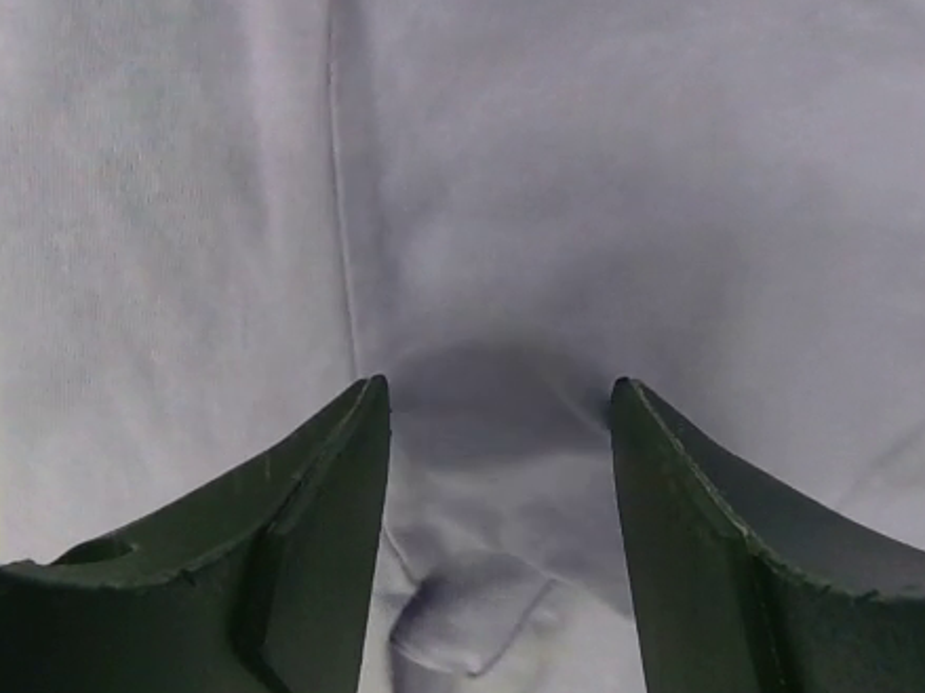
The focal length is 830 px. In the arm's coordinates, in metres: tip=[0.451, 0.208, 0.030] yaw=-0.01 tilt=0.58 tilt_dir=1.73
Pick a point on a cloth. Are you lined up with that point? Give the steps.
Cloth: at (500, 95)
Spot straight below the gripper: (507, 368)
Offset right in the picture: about -0.001 m
Offset up in the picture: about 0.052 m
Picture right, in the arm's axes = (cos(yaw), sin(yaw)) = (cos(-0.01), sin(-0.01)) = (1.000, -0.010)
Picture up, in the arm's axes = (-sin(yaw), cos(yaw)) = (0.010, 1.000)
Move = offset right * picture right + offset up * picture up = -0.001 * (1.000, -0.010) + 0.052 * (0.010, 1.000) = (0.000, 0.052) m
Goal = tip + move = (0.451, 0.208) + (0.000, 0.052) = (0.451, 0.260) m
Distance to move = sqrt(0.000^2 + 0.052^2) = 0.052 m
Lined up (within 0.02 m)? 0.052 >= 0.02, so no
